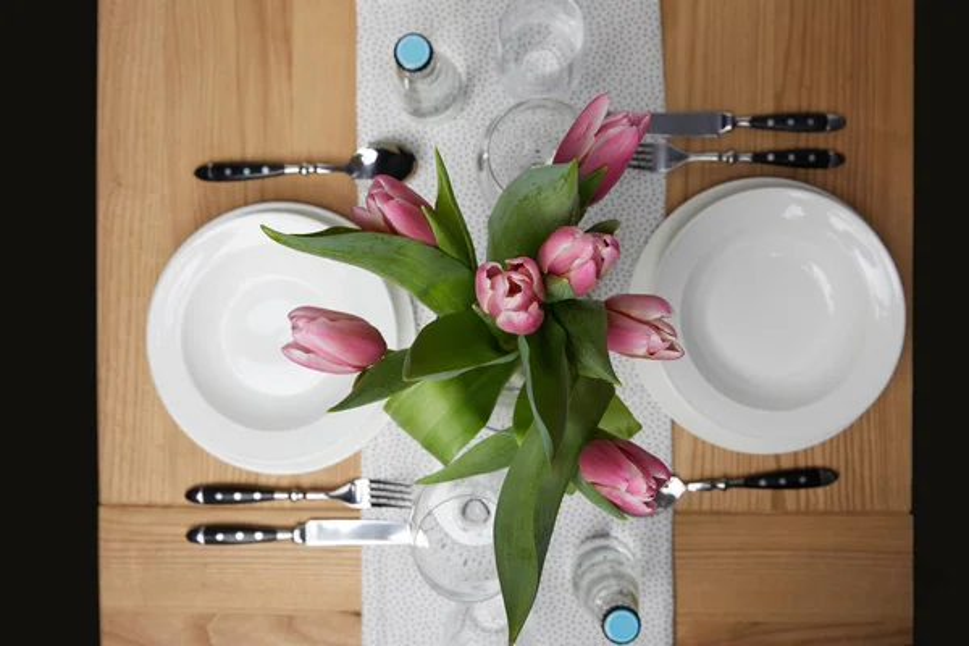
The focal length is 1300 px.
Looking through the camera, the white round plate at (251, 335) is about 1154 millimetres away.
The distance from the camera to the dinner knife at (307, 533) is 1165 millimetres.
The stainless steel fork at (341, 493) appears at a camera distance of 1160 millimetres.
The z-distance from the camera to the silver spoon at (354, 165) is 1156 millimetres.
The camera is separated from the clear drinking glass at (456, 540) by 1074 millimetres.
